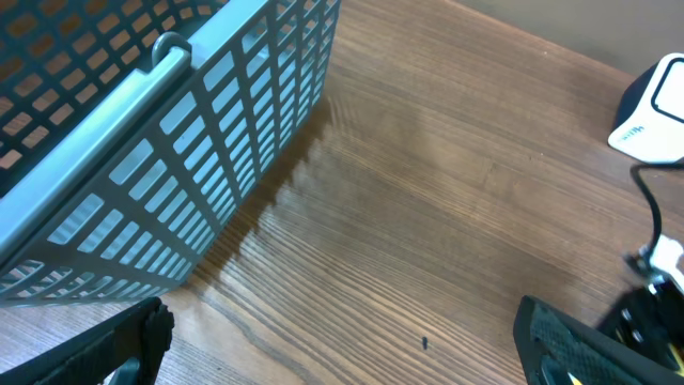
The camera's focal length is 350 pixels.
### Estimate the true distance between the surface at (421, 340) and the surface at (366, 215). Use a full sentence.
The distance from the surface at (421, 340) to the surface at (366, 215) is 15.4 cm.

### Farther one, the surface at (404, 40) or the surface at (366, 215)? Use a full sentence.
Depth comparison of the surface at (404, 40) and the surface at (366, 215): the farther is the surface at (404, 40).

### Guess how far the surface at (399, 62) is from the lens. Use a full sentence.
The estimated depth of the surface at (399, 62) from the camera is 53.8 cm.

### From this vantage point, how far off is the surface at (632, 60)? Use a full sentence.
The range from the camera to the surface at (632, 60) is 56.6 cm.

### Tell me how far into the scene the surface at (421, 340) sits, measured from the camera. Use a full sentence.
The distance from the camera to the surface at (421, 340) comes out to 37.4 cm.

